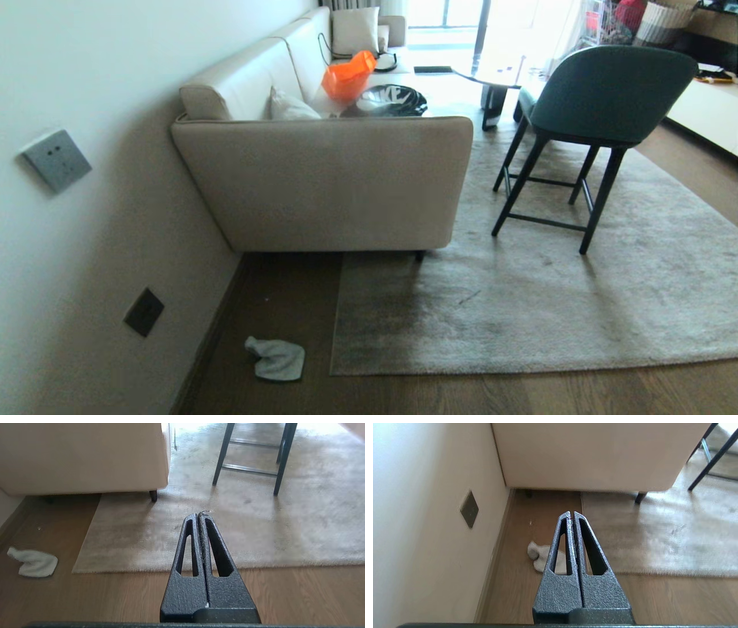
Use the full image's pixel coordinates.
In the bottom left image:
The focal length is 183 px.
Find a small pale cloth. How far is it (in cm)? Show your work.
Position in the image: (32, 562)
Endpoints: (29, 576), (33, 550)
Apparent span = sqrt((33 - 29)^2 + (576 - 550)^2) = 26 px
Physical span: about 12.1 cm
Distance from the camera = focal length * physical span / apparent span = 183 * 12.1 / 26 = 85.2 cm
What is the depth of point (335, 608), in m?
0.702
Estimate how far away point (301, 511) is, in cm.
101.0
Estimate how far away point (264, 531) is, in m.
0.931
